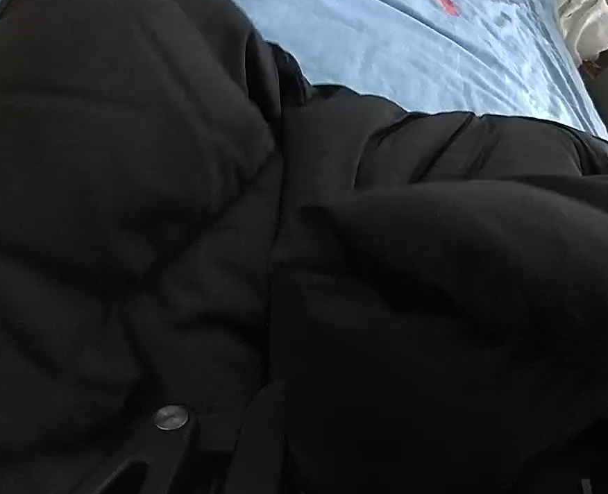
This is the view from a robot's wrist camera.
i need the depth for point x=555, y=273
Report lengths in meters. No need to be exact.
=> approximately 0.07 m
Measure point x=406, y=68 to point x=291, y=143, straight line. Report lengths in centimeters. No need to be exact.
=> approximately 23 cm
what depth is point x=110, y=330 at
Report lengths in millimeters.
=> approximately 104 mm
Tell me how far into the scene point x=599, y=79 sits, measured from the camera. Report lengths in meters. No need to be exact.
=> approximately 1.08 m
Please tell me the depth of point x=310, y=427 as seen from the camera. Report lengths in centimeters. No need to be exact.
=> approximately 8 cm
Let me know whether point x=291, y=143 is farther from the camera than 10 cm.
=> yes
